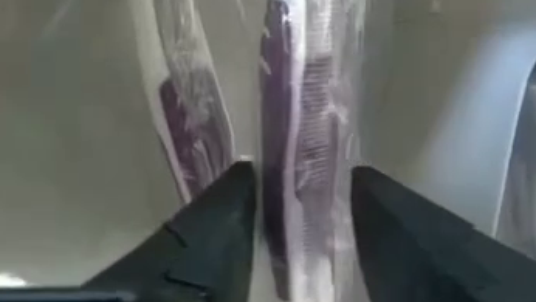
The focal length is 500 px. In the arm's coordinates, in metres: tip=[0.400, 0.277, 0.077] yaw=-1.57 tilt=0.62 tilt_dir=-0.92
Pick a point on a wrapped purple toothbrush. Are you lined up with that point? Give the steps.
Wrapped purple toothbrush: pixel (282, 101)
Spot straight below the gripper: (304, 185)
Offset right in the image ≈ -0.013 m
Offset up in the image ≈ 0.019 m
Image right, in the arm's axes = (cos(yaw), sin(yaw)) = (cos(-1.57), sin(-1.57)) = (0.001, -1.000)
Image up, in the arm's axes = (-sin(yaw), cos(yaw)) = (1.000, 0.001)
Move = offset right · image right + offset up · image up = -0.013 · (0.001, -1.000) + 0.019 · (1.000, 0.001) = (0.019, 0.013) m
Goal = tip + move = (0.400, 0.277) + (0.019, 0.013) = (0.419, 0.290) m
Distance to move = √(0.019² + 0.013²) = 0.023 m
Lined up (within 0.02 m)? 0.023 ≥ 0.02, so no
